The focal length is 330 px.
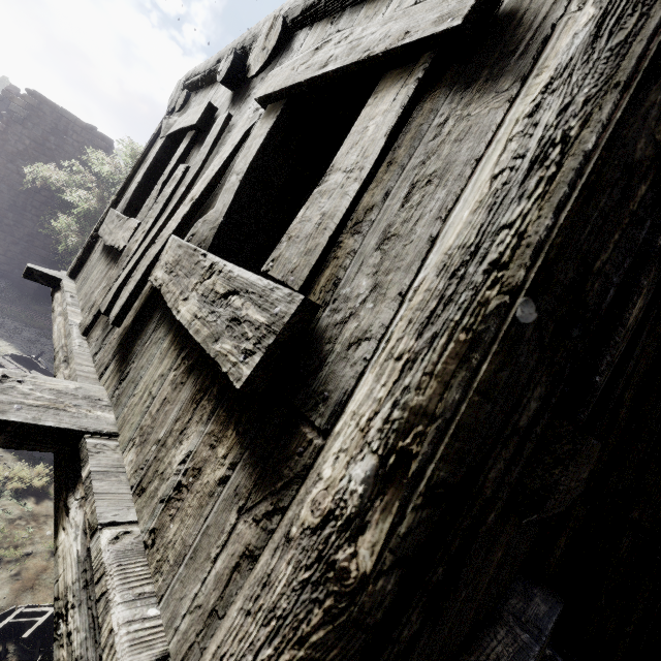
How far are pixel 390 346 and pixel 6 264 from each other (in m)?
27.1

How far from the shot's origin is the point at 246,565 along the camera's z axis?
80 centimetres

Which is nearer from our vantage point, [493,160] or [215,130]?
[493,160]

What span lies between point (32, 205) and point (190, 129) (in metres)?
23.8

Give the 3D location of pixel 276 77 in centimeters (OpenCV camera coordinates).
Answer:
(-29, -136, 178)

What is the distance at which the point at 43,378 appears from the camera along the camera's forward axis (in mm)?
1673

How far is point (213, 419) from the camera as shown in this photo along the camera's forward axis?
43.8 inches

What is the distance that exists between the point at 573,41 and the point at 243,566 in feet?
4.83

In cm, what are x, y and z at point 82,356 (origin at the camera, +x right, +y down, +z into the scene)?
(-161, 17, 214)

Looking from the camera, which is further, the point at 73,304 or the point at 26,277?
the point at 26,277

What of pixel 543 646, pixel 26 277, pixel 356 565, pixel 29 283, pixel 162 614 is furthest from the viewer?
pixel 29 283

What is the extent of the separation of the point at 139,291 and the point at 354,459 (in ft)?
5.89

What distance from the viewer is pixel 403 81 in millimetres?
1136

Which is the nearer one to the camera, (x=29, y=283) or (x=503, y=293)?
(x=503, y=293)

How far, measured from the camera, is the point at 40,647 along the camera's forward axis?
15.2 feet

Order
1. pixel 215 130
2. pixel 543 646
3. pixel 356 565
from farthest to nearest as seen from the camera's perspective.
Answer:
pixel 215 130, pixel 543 646, pixel 356 565

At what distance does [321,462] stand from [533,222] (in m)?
0.68

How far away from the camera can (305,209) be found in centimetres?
119

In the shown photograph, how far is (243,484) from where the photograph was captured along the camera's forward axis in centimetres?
91

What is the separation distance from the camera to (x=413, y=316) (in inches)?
28.8

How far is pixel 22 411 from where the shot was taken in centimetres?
135

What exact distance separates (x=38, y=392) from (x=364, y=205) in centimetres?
168

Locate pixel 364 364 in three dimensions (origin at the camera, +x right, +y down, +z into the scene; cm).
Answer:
(8, 8, 80)
